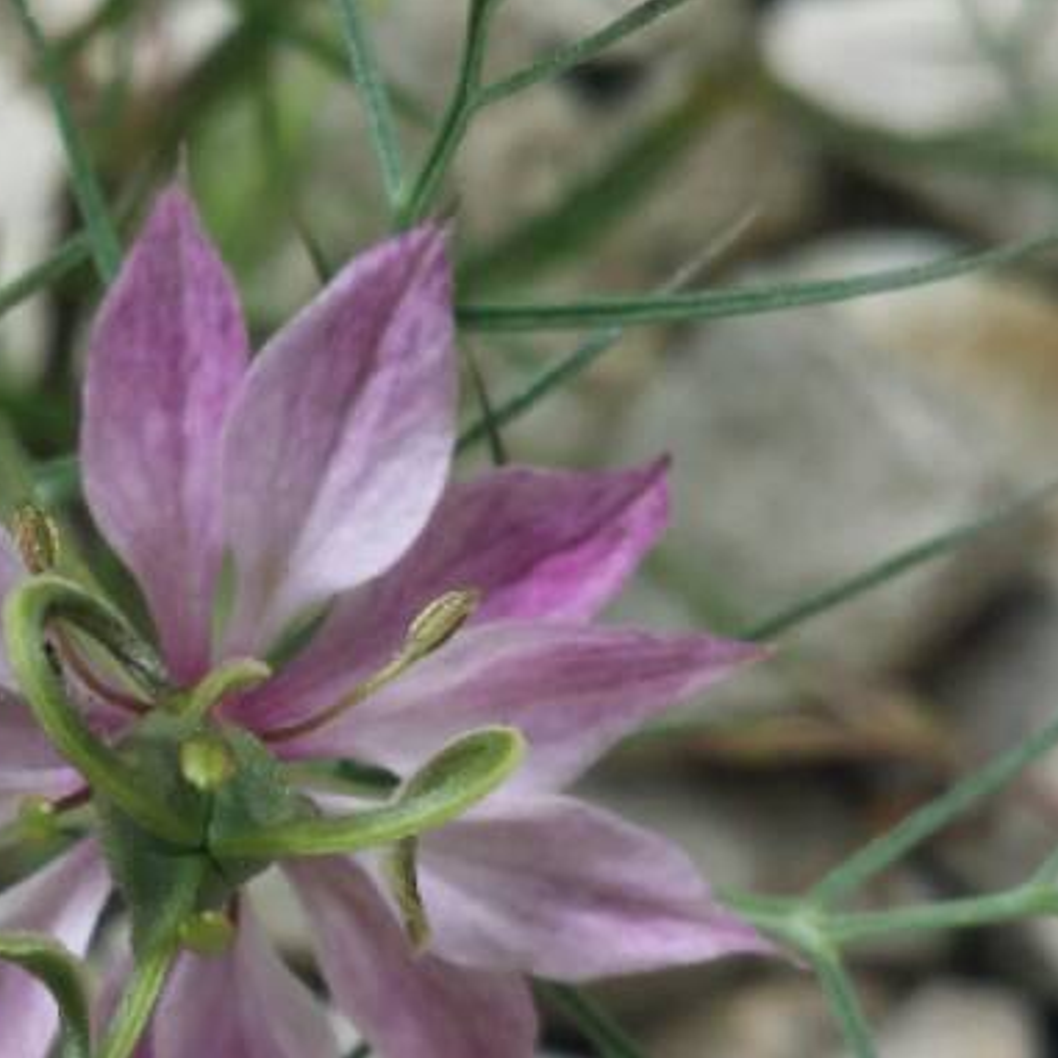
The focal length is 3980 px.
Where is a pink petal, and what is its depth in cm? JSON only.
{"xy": [165, 423], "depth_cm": 14.5}
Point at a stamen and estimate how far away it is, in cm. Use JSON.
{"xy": [398, 662], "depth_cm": 13.8}
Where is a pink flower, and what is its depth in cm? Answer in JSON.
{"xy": [220, 731], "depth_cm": 14.2}
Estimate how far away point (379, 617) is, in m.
0.150
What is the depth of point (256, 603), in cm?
14.9
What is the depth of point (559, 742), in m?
0.147
